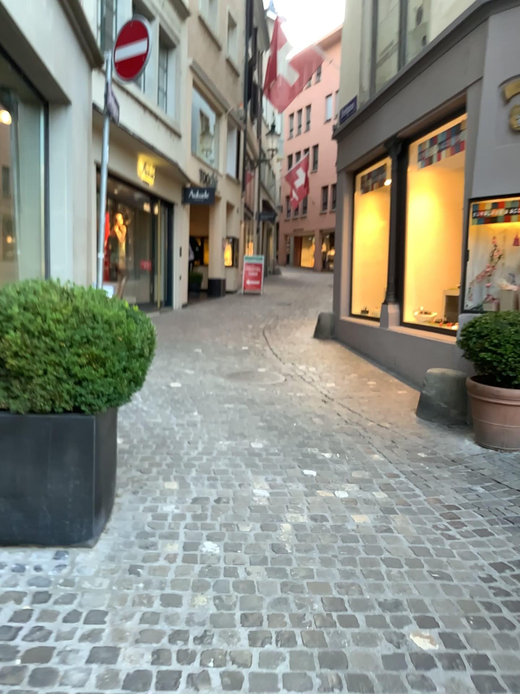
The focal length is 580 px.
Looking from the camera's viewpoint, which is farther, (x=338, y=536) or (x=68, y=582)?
(x=338, y=536)

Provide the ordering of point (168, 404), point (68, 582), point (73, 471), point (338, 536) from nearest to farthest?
point (68, 582)
point (73, 471)
point (338, 536)
point (168, 404)

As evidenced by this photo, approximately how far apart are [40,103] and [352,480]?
3.70m

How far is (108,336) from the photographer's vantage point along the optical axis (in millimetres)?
2469

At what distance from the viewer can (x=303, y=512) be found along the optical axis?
3012 millimetres

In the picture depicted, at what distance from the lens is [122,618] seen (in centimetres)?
207

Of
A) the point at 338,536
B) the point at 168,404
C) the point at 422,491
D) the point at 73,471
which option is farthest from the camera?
the point at 168,404

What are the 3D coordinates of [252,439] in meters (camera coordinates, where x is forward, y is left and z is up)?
(4.16, 0.05, -0.71)

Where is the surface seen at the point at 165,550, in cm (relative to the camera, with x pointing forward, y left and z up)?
(255, 41, -92)

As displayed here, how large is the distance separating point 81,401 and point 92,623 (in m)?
0.85

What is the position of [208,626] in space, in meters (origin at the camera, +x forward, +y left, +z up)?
(2.04, 0.18, -1.01)

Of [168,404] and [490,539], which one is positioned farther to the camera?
[168,404]

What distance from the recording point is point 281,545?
2652mm

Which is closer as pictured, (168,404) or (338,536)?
(338,536)

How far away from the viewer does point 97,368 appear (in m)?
2.45

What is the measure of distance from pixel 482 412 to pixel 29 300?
320 centimetres

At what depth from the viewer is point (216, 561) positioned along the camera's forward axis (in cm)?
248

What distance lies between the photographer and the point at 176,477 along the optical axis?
3.39 m

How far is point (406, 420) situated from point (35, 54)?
150 inches

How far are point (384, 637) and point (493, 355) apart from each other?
2547 mm

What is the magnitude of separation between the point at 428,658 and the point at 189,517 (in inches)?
51.8

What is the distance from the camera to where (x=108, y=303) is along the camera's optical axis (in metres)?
2.68

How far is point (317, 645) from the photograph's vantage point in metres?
1.97
